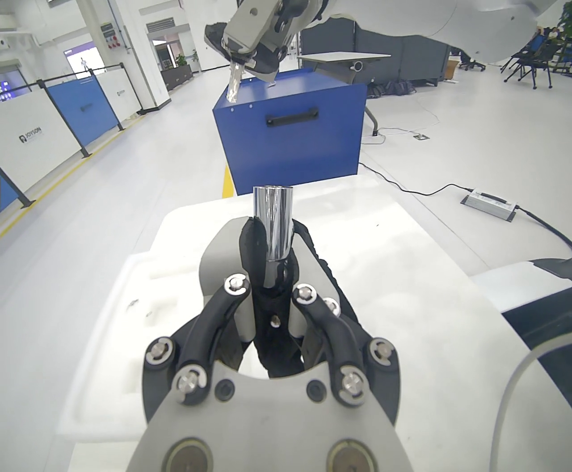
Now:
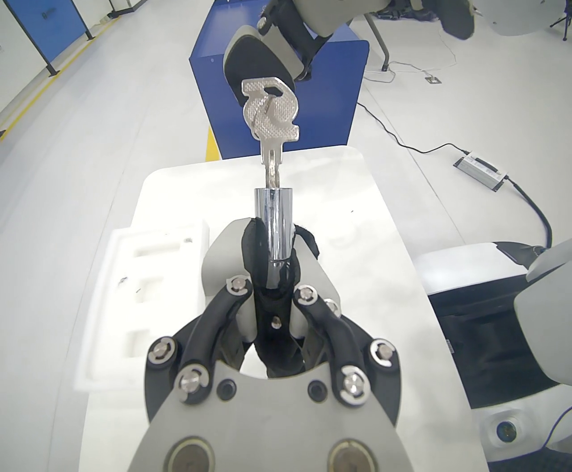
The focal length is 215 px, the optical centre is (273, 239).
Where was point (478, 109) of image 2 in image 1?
[470, 154]
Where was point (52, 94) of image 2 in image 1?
[84, 171]
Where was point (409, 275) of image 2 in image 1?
[460, 279]
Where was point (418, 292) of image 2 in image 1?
[476, 295]
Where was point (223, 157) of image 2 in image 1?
[238, 193]
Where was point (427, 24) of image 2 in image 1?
[406, 97]
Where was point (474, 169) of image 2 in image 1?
[483, 203]
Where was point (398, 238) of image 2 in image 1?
[435, 244]
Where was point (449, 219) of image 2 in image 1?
[472, 252]
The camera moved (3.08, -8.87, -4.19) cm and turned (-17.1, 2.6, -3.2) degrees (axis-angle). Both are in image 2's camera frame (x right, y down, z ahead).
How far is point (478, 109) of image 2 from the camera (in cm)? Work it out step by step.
In image 1: (470, 154)
Lens distortion: too large to triangulate
Estimated depth ≈ 160.5 cm
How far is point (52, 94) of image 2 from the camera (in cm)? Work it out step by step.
In image 1: (84, 171)
Lens distortion: too large to triangulate
Estimated depth ≈ 233.5 cm
